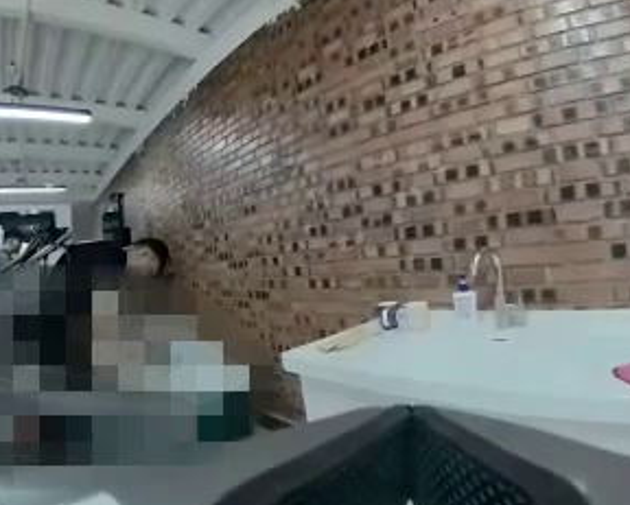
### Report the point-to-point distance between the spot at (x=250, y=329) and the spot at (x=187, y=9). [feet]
7.6 ft.

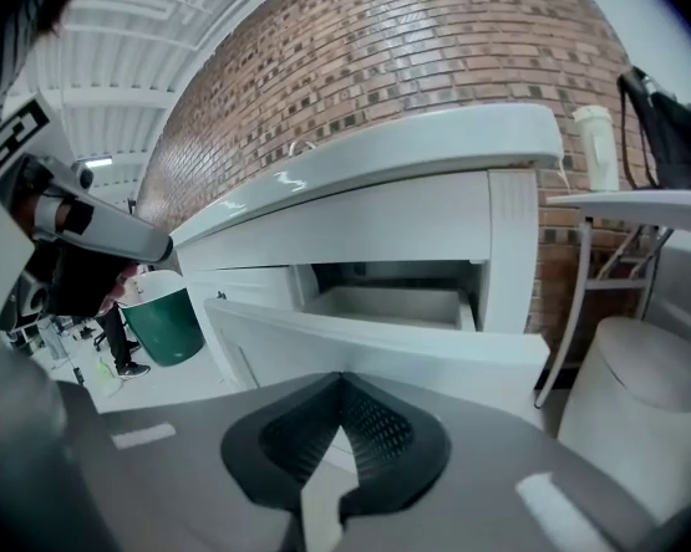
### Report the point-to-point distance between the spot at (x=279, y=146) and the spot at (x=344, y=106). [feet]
1.2 ft.

